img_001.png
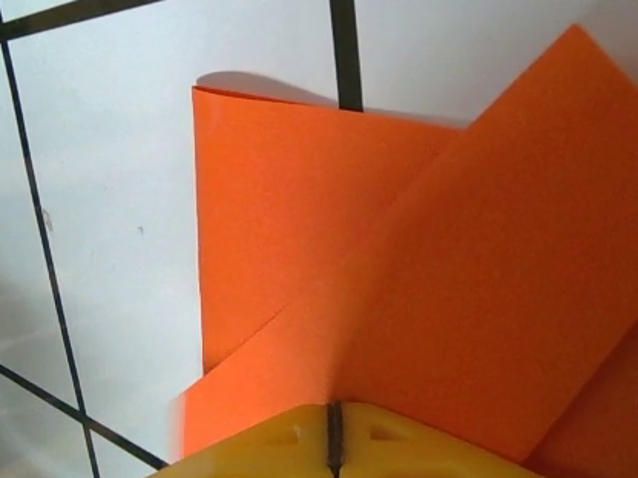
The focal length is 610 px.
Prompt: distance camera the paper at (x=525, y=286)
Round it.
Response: Around 7 centimetres.

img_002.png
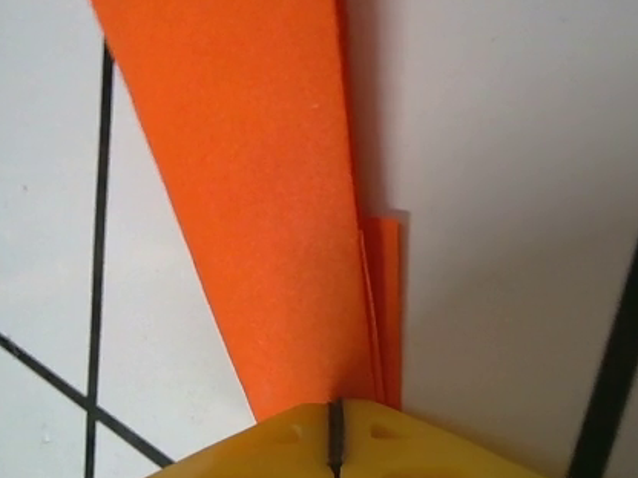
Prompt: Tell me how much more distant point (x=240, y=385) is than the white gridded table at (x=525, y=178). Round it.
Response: I'd say 4 centimetres.

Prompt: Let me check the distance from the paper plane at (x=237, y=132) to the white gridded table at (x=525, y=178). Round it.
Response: Roughly 4 centimetres in a straight line.

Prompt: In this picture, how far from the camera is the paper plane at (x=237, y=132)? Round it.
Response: Roughly 9 centimetres from the viewpoint.

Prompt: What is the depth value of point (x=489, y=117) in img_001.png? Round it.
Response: 6 centimetres.

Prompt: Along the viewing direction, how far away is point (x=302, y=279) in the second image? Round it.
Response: 9 centimetres.

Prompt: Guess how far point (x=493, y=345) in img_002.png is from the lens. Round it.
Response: It's roughly 8 centimetres from the lens.

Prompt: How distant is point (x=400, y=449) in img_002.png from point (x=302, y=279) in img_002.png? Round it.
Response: Looks like 3 centimetres.

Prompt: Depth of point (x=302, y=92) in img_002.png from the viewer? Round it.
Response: 8 centimetres or so.

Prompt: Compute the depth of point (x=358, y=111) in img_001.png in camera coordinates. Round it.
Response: 8 centimetres or so.

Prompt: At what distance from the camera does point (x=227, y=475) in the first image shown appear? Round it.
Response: I'd say 7 centimetres.

